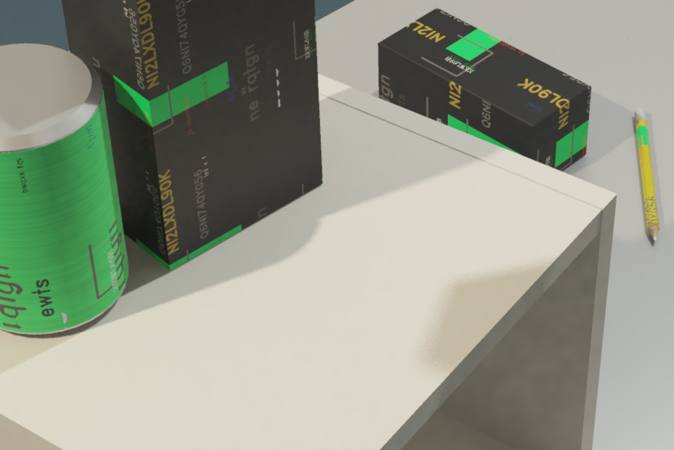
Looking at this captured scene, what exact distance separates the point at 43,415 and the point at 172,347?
0.213 feet

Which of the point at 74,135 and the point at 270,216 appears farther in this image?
the point at 270,216

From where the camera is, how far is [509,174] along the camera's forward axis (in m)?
0.84

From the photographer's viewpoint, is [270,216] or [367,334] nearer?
[367,334]

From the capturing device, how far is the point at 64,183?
715 mm

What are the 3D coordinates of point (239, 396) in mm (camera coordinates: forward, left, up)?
(734, 41, -73)

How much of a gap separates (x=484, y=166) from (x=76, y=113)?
0.746 feet

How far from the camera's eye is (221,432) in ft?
2.36

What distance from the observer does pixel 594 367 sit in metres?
0.90

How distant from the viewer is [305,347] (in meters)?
0.76

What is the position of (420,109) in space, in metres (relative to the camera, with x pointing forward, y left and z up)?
(1.193, -0.057, 0.079)

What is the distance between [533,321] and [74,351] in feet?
0.84

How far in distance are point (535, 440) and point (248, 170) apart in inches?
10.06

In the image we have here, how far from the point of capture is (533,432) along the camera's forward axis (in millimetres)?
945

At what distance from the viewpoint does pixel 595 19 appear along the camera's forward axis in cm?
130.8

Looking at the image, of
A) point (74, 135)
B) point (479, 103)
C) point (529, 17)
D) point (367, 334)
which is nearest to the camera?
point (74, 135)

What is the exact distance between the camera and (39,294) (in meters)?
0.75
